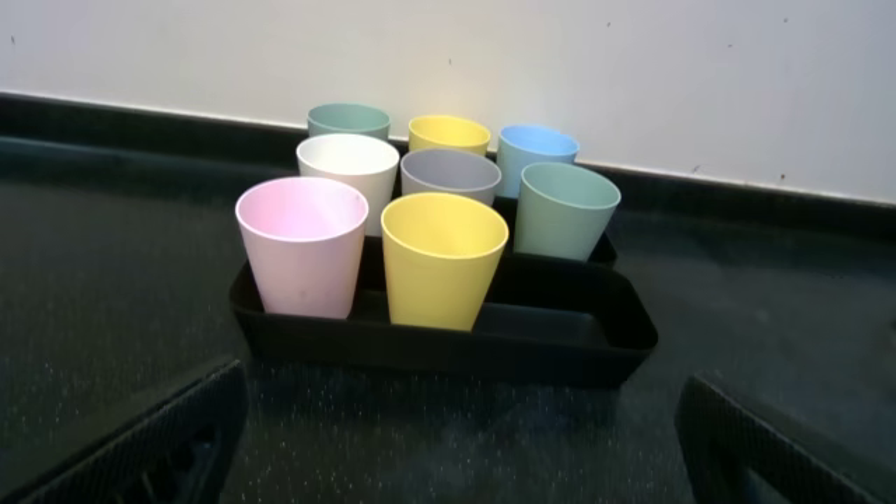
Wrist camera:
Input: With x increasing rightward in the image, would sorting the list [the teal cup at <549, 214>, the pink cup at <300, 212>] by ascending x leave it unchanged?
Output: No.
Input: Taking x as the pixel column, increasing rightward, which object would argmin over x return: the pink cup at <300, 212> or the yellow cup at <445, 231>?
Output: The pink cup.
